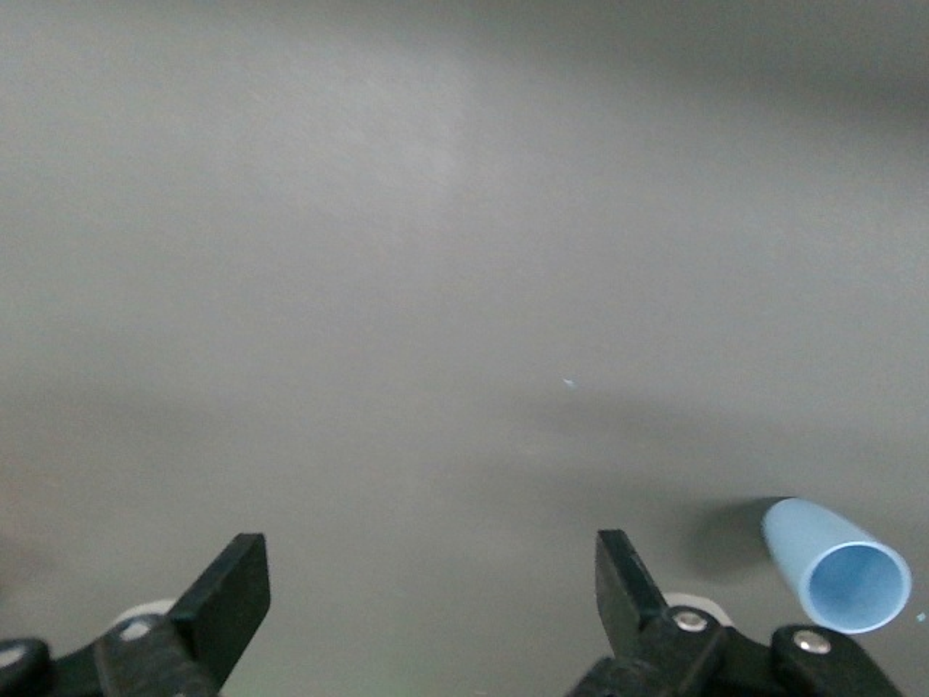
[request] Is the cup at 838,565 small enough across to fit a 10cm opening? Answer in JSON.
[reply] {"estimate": true}
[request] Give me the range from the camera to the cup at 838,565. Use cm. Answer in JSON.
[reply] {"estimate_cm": 50.1}
